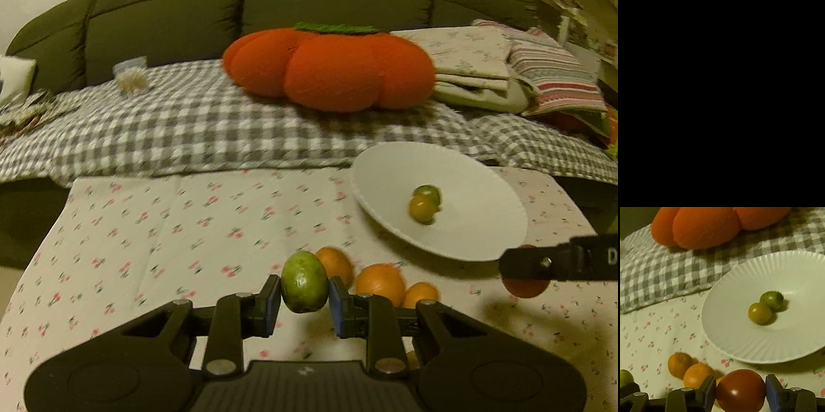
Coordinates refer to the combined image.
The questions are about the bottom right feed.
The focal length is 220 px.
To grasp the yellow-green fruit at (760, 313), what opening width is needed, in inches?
Just about 1.3 inches.
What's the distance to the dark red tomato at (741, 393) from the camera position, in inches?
Estimated at 4.9 inches.
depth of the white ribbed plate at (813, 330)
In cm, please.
Maybe 24.7 centimeters.
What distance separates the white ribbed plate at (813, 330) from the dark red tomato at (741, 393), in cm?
Around 15.4 centimeters.
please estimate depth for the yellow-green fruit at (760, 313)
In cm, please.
Looks like 29.0 centimeters.
